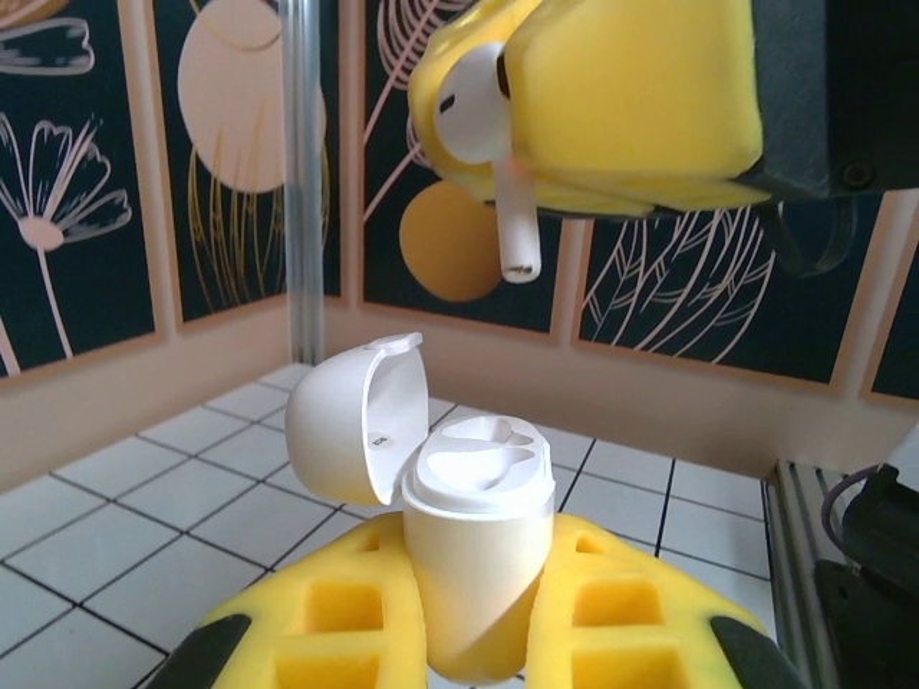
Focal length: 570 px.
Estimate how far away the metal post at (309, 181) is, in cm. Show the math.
True size ≈ 5.5 cm
Opposite edges: (287, 182), (322, 181)
Apparent size = sqrt((322 - 287)^2 + (182 - 181)^2) = 35 px
Distance from the camera = focal length * true size / apparent size = 570 * 5.5 / 35 = 89.6 cm
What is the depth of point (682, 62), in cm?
7.4
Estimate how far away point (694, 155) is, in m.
0.079
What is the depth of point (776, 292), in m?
0.677
